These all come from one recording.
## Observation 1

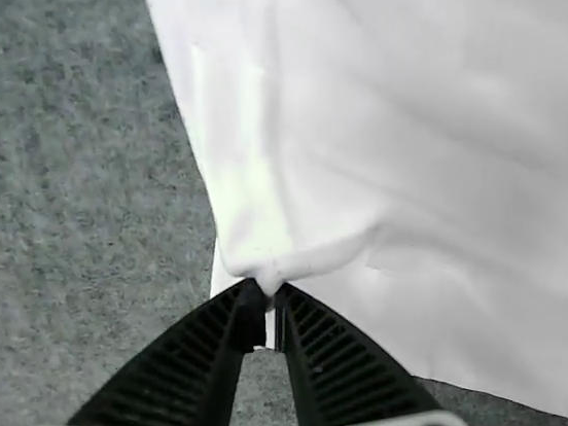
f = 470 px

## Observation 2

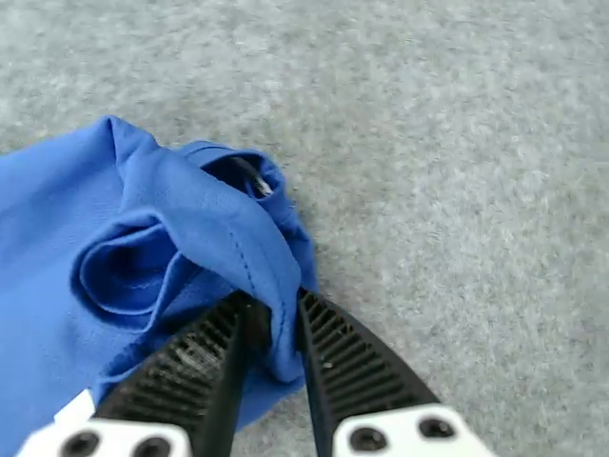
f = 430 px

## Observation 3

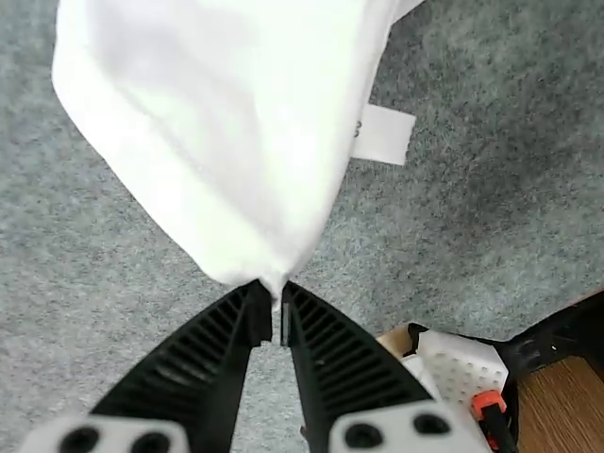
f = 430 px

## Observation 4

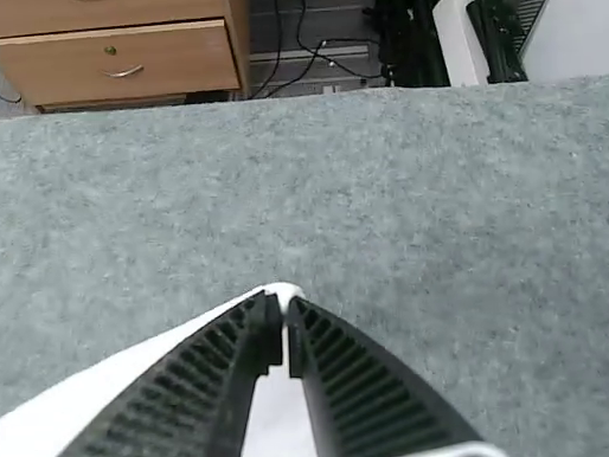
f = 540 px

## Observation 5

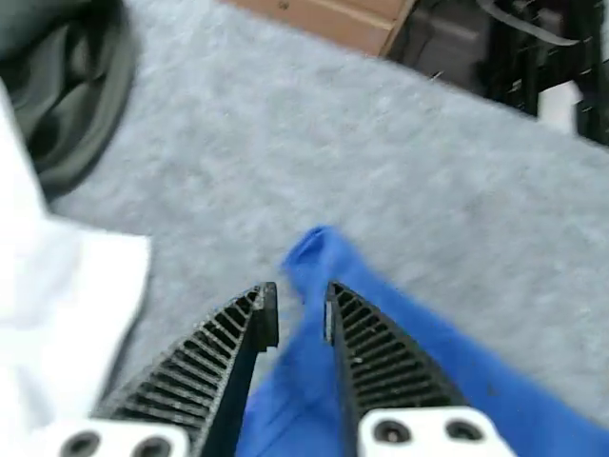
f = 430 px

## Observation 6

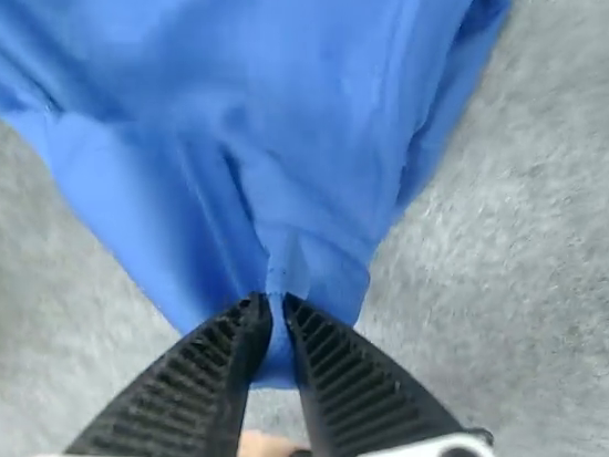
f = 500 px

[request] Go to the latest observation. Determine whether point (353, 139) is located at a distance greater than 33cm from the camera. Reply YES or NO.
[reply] NO
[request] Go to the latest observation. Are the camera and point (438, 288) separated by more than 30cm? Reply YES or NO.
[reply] NO
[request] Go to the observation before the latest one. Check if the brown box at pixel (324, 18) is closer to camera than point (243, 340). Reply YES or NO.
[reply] NO
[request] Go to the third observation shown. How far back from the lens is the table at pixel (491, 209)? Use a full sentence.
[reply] From where the picture was taken, the table at pixel (491, 209) is about 20.4cm away.
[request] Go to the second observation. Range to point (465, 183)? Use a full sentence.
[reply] The photo places point (465, 183) at a depth of 24.8cm.
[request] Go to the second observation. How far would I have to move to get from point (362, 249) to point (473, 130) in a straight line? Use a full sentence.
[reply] The segment joining point (362, 249) and point (473, 130) has a length of 10.2cm.
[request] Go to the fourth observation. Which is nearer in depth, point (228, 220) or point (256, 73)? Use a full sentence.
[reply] Of point (228, 220) and point (256, 73), the lower depth value goes to point (228, 220).
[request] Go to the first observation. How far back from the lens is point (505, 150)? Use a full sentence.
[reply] Point (505, 150) appears at a camera distance of 13.1cm.
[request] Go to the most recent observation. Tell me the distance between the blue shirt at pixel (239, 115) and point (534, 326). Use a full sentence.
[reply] The blue shirt at pixel (239, 115) and point (534, 326) sit about 16.8cm from each other.
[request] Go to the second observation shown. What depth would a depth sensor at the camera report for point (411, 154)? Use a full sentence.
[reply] The estimated depth of point (411, 154) from the camera is 24.3cm.
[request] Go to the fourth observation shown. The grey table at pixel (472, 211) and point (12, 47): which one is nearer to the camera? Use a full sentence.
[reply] Of the grey table at pixel (472, 211) and point (12, 47), nearest the camera position is the grey table at pixel (472, 211).
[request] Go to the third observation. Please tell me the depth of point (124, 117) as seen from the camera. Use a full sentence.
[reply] Point (124, 117) is at a depth of 15.3cm.
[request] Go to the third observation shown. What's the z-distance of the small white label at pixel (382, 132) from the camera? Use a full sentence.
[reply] The distance from the camera to the small white label at pixel (382, 132) is 17.4cm.
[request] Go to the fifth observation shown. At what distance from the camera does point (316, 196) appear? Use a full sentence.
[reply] Point (316, 196) has a depth from the camera of 19.9cm.
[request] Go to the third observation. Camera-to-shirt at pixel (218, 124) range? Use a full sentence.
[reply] Relative to the camera, the shirt at pixel (218, 124) sits at a depth of 15.3cm.
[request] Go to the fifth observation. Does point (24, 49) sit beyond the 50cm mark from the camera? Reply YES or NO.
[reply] NO
